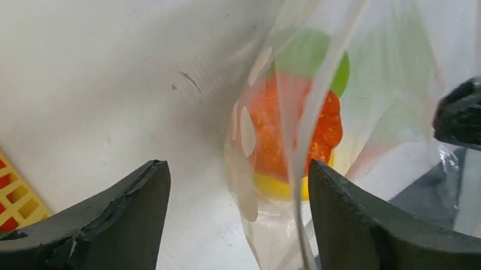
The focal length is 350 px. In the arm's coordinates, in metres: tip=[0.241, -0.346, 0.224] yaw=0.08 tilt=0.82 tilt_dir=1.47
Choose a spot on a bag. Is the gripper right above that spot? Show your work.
Bag: at (399, 22)
Where the gripper would land: (197, 133)
Gap right in the picture ≈ 0.212 m
Gap up in the picture ≈ 0.116 m
Picture right, in the arm's axes = (cos(yaw), sin(yaw)) = (cos(0.08), sin(0.08)) = (0.997, 0.080)
Picture up, in the arm's axes = (-sin(yaw), cos(yaw)) = (-0.080, 0.997)
Move = gap right * picture right + gap up * picture up = 0.212 * (0.997, 0.080) + 0.116 * (-0.080, 0.997) = (0.202, 0.133) m
New position = tip + move = (0.241, -0.346) + (0.202, 0.133) = (0.443, -0.213) m
Length of the move = sqrt(0.202^2 + 0.133^2) = 0.242 m
Lined up (within 0.02 m)? 0.242 >= 0.02, so no
